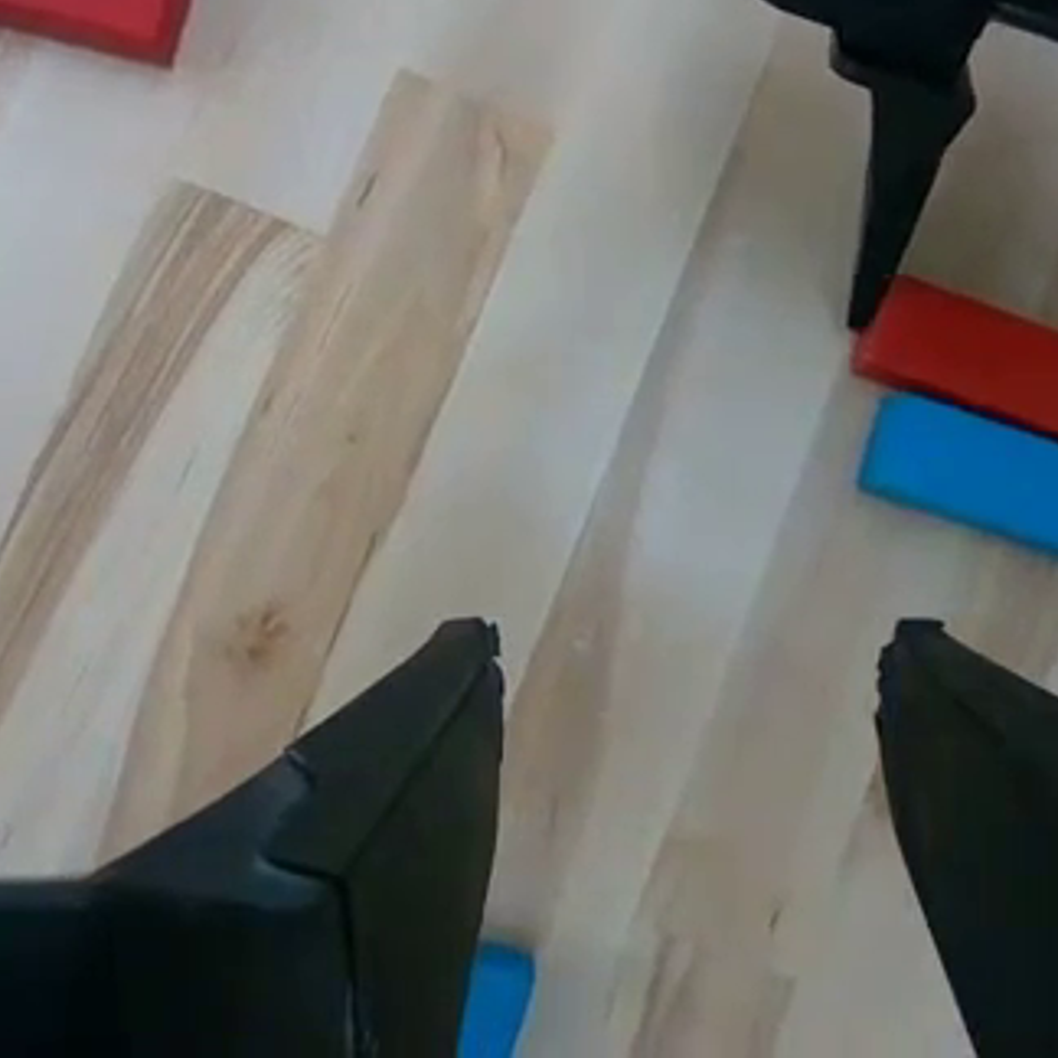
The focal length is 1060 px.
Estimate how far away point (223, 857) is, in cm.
6.1
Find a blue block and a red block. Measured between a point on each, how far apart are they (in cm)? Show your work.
Blue block: at (961, 468), depth: about 25.5 cm
Red block: at (948, 344), depth: about 26.0 cm
Difference across the image: about 3.1 cm
Depth difference = 26.0 - 25.5 = 0.5 cm
Straight-line distance = sqrt(difference across the image^2 + depth difference^2) = sqrt(3.1^2 + 0.5^2) = 3.1 cm
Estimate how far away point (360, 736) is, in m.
0.08
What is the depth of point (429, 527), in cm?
26.2
